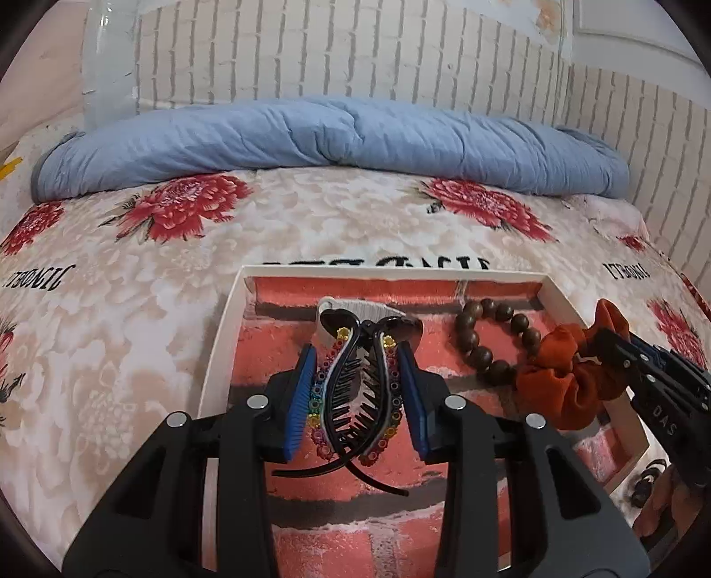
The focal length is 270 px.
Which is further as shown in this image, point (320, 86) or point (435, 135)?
point (320, 86)

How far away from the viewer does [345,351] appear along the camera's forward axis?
113 millimetres

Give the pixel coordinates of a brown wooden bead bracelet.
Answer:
[484,342]

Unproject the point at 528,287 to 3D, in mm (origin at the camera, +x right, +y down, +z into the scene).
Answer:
(202, 5, 275)

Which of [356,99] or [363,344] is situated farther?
[356,99]

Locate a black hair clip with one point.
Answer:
[355, 395]

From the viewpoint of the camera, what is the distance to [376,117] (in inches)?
21.28

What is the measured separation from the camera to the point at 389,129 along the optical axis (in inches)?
20.78

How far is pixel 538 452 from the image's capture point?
0.163ft

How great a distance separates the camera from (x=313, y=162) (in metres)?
0.535

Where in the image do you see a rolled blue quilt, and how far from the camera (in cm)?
(333, 142), 51.0 cm

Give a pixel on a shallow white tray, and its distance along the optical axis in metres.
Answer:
(221, 337), 0.165 metres

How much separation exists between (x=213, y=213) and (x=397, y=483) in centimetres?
40.3

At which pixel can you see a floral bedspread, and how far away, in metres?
(310, 222), 0.355 metres

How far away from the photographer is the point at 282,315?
0.224m

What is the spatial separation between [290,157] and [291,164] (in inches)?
0.66

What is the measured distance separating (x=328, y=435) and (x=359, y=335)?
0.149 feet

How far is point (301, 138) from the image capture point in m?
0.497

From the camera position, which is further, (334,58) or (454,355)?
(334,58)

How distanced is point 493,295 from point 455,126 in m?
0.520

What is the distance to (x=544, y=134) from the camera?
0.587 meters

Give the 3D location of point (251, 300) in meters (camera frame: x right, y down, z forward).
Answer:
(-0.092, 0.015, 0.231)
